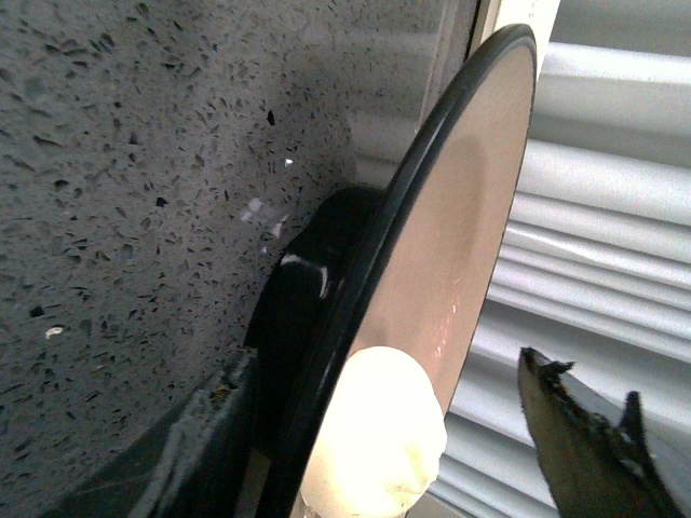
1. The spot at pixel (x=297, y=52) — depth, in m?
0.115
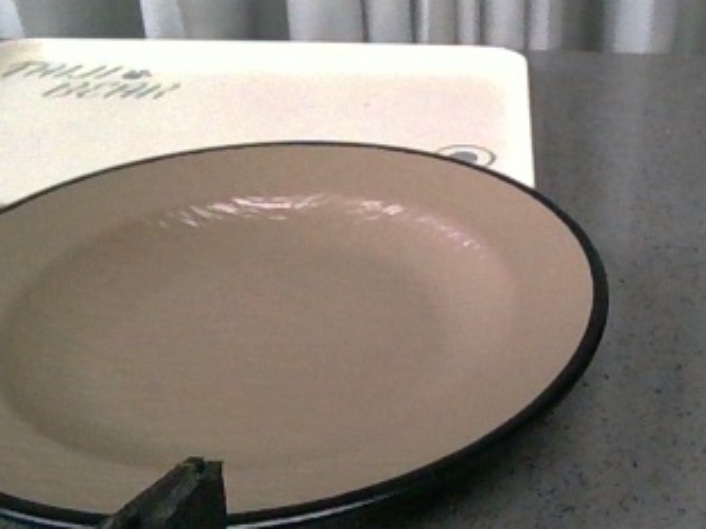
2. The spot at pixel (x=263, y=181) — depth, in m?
0.382
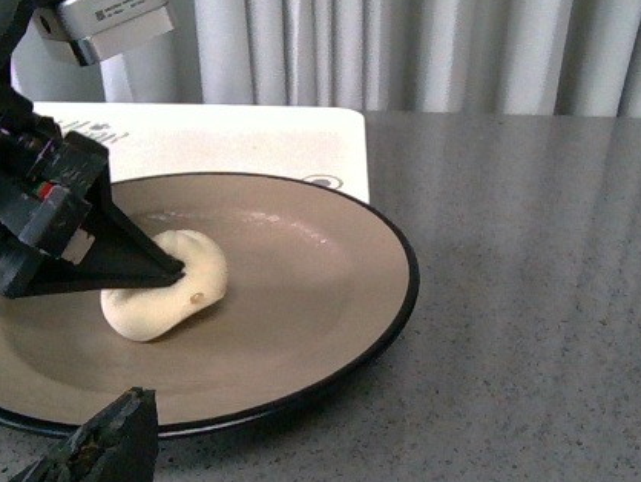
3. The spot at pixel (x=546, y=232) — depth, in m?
0.436
